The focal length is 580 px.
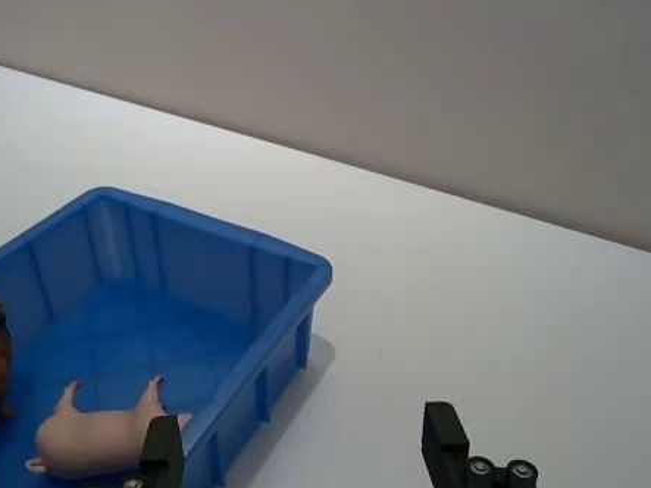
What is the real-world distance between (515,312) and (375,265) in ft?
0.349

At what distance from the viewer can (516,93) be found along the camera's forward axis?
0.482 metres

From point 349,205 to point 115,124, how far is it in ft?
0.932

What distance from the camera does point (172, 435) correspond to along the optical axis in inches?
6.17

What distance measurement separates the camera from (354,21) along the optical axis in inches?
20.20

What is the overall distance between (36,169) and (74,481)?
1.157 feet

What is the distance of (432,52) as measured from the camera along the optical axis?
1.628 ft

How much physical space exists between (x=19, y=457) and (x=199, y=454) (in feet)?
0.368

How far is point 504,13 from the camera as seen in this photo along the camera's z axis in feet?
1.502

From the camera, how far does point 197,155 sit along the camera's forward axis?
0.576m

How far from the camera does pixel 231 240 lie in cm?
34.8

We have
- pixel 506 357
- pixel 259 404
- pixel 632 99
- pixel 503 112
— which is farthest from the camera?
pixel 503 112

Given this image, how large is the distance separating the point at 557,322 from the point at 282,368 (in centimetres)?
20.5

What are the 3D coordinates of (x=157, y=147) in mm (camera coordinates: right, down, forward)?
(-170, -97, 583)

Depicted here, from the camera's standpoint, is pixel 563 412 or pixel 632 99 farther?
pixel 632 99

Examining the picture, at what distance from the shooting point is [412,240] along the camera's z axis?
48.1 cm

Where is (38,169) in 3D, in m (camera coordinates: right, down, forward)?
(-0.273, -0.071, 0.536)

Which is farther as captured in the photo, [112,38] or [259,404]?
[112,38]

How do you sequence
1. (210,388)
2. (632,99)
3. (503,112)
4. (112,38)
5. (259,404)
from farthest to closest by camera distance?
(112,38) → (503,112) → (632,99) → (210,388) → (259,404)

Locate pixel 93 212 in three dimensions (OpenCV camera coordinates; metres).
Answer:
(-0.154, -0.021, 0.374)

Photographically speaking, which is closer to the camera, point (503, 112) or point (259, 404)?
point (259, 404)

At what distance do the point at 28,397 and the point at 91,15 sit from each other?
1.567 feet

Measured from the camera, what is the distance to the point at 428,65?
1.652 feet
